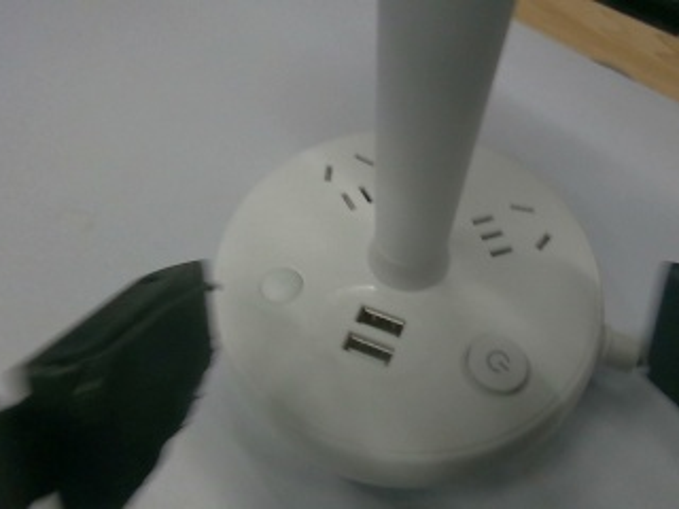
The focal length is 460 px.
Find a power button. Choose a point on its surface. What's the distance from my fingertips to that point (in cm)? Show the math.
Where the fingertips would meet: at (417, 281), depth ≈ 11.2 cm
Power button: at (495, 357), depth ≈ 12.0 cm
Ahead = object depth − fingertip depth = 12.0 − 11.2 = 0.8 cm
Right of the fingertips ≈ 2.1 cm
Down from the fingertips ≈ 2.0 cm
Total distance = √(ahead² + right² + down²) = √(0.8² + 2.1² + 2.0²) = 3.0 cm
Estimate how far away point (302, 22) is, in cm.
26.1
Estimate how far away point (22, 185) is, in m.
0.187
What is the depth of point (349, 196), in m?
0.150
